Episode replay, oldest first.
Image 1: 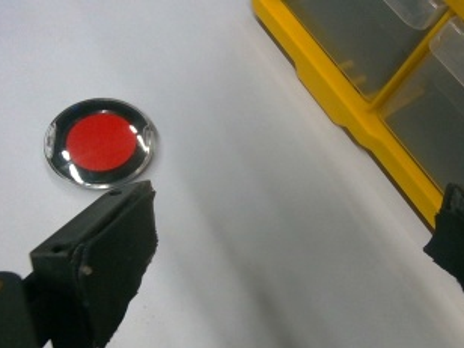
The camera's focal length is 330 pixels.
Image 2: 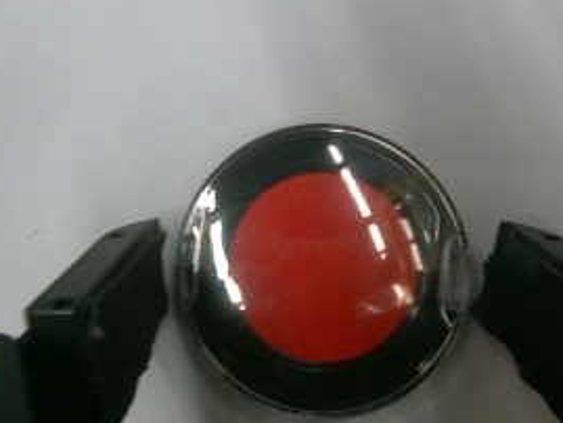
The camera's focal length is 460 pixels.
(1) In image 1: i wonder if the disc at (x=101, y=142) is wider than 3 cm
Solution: Yes.
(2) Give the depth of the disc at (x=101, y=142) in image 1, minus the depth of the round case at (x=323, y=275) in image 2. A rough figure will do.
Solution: 10 cm.
